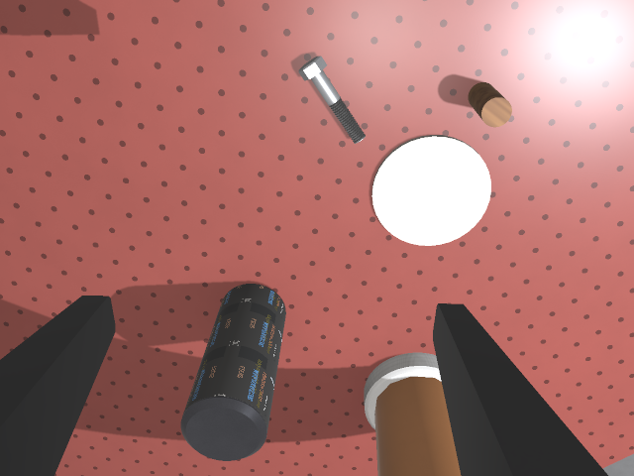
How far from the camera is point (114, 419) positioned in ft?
1.723

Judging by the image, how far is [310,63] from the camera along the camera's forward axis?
1.159 ft

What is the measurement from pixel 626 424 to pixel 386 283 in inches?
10.57

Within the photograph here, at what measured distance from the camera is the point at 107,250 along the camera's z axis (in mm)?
441

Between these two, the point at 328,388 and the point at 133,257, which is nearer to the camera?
the point at 133,257

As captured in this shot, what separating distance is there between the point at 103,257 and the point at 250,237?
0.388 ft

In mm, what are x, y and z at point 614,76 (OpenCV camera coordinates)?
(195, -105, 363)

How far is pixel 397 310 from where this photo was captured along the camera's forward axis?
45.5 centimetres

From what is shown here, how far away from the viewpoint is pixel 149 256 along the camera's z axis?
441 millimetres

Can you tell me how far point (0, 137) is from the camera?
1.317 ft

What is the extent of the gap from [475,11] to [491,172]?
0.359 feet

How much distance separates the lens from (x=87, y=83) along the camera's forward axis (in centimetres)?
38.1

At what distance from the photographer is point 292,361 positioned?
48.4 cm

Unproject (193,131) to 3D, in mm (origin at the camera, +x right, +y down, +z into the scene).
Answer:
(-86, -74, 393)

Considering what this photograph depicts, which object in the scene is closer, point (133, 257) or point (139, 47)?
point (139, 47)

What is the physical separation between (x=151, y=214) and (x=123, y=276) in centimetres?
6.2

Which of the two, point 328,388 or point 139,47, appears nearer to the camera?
point 139,47
